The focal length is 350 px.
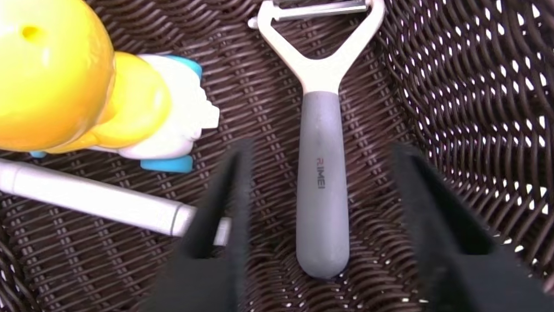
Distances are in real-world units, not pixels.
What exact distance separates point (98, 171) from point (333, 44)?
0.501 feet

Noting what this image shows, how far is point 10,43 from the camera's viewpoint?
8.8cm

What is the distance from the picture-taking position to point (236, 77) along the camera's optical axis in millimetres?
206

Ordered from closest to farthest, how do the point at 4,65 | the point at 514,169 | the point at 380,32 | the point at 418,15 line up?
the point at 4,65
the point at 514,169
the point at 418,15
the point at 380,32

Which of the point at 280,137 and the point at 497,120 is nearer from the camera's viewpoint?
the point at 497,120

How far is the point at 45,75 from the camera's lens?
0.094 m

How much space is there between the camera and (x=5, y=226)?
200 millimetres

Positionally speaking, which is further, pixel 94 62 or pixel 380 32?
pixel 380 32

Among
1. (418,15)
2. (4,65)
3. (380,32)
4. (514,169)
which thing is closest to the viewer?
(4,65)

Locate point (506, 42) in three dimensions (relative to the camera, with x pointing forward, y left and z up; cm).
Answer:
(12.8, -8.6, 4.3)

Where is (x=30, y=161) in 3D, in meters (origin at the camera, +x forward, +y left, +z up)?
(0.206, 0.139, -0.003)

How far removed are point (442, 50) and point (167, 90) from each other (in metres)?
0.125

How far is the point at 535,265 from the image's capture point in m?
0.118

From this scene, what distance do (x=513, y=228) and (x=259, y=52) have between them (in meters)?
0.155

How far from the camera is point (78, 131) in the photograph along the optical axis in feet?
0.377

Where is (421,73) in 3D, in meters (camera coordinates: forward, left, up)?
(0.178, -0.074, 0.042)

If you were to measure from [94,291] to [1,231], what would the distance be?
0.059 meters

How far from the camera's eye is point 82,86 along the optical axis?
0.337 feet

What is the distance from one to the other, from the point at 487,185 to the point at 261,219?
0.116 m

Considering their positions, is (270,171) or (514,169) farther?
(270,171)

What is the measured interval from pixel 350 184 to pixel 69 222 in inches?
6.28

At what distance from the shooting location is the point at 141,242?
0.656 ft

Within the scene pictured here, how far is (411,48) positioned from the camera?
0.585ft
